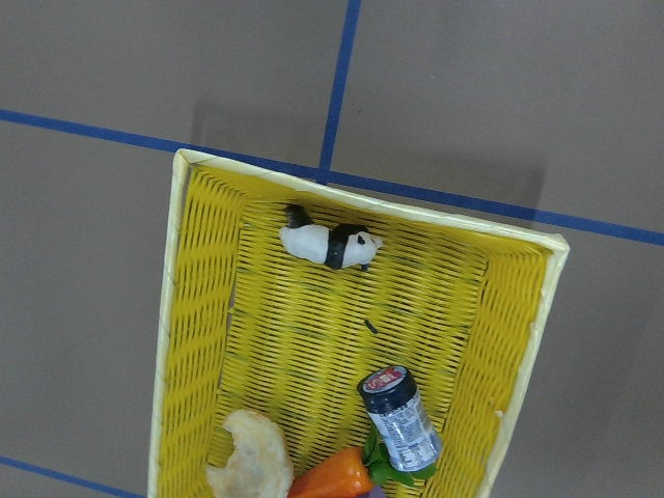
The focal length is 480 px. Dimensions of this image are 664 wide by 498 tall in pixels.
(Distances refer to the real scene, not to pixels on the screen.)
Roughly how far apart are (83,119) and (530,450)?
513mm

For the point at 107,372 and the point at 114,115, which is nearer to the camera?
the point at 114,115

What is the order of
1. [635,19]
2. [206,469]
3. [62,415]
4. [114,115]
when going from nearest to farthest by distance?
[635,19] → [114,115] → [206,469] → [62,415]

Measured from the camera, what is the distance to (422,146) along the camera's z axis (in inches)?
15.53

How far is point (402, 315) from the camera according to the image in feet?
1.395

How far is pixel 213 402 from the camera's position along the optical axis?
1.548 feet

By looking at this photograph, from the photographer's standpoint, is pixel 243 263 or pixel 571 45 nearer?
pixel 571 45

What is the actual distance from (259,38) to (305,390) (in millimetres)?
319

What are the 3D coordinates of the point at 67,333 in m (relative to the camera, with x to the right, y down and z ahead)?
(-0.272, 0.089, 0.493)

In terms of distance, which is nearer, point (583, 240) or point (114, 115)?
point (583, 240)

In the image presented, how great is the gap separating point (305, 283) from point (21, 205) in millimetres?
289

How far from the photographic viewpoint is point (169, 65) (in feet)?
1.343

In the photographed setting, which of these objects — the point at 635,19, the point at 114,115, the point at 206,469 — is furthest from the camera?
the point at 206,469

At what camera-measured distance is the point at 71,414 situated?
0.519 m

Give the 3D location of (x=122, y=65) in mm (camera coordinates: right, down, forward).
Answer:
(-182, -158, 415)

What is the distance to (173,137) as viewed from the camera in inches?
16.71

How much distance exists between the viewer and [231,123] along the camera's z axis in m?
0.414

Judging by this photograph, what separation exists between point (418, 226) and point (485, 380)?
0.451ft

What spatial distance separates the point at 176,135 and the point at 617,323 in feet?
1.362

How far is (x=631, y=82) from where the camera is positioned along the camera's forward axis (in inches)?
14.18

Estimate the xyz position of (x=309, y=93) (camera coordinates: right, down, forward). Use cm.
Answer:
(-1.9, -12.8, 39.8)

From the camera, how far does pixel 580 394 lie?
428mm

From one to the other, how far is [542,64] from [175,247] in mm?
317
